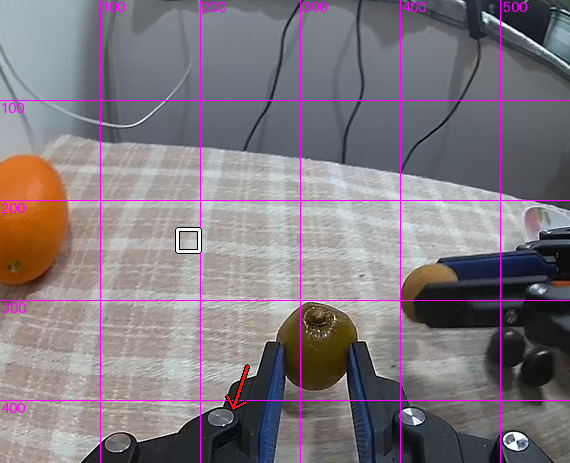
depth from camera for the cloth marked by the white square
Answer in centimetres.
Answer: 19.8
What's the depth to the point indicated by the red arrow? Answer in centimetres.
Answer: 8.1
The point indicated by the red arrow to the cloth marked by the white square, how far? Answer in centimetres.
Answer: 13.1
